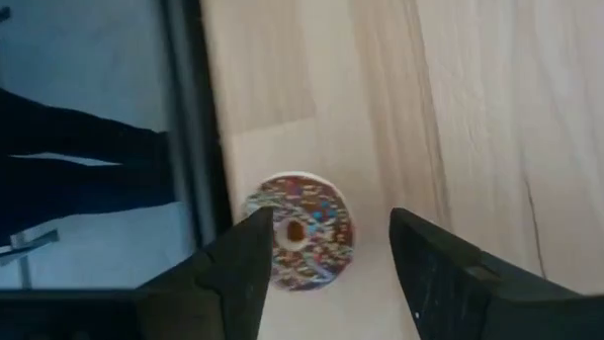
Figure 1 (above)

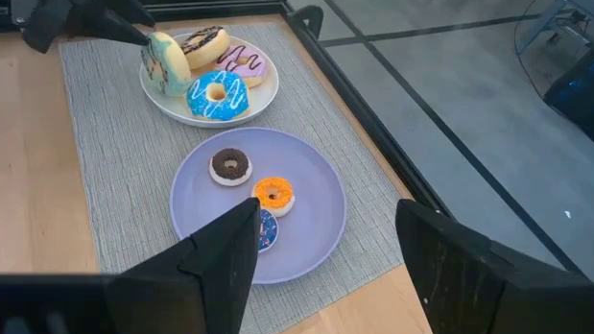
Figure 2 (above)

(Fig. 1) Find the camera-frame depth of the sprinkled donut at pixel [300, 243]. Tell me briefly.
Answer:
Maybe 128 mm.
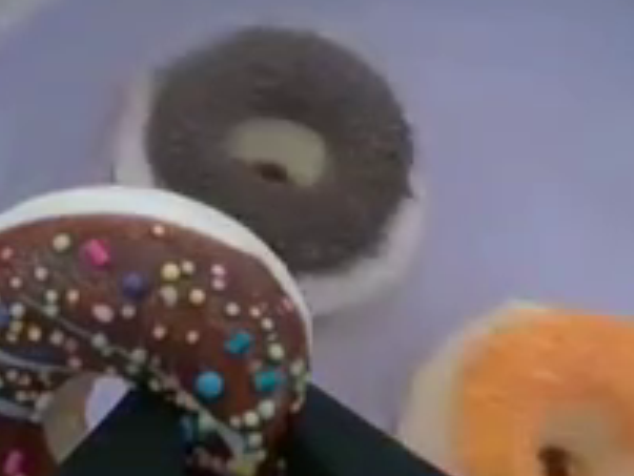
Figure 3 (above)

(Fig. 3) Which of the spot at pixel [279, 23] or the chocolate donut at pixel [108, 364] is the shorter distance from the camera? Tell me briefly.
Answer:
That's the chocolate donut at pixel [108, 364].
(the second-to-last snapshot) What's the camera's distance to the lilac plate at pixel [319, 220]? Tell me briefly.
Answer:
Looks like 373 mm.
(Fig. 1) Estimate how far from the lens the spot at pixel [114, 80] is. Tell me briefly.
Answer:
Estimated at 1090 mm.
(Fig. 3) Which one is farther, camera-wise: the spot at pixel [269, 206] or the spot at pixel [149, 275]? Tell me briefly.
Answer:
the spot at pixel [269, 206]
